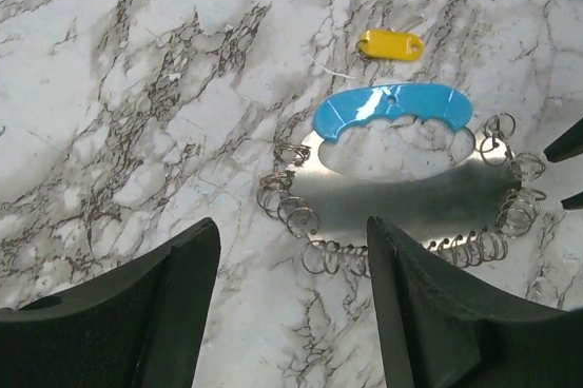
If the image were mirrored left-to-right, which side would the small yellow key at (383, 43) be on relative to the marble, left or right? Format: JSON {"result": "left"}
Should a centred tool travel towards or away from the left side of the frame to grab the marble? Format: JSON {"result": "towards"}
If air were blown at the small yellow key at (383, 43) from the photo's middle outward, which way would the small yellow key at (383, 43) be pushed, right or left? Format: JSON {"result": "right"}
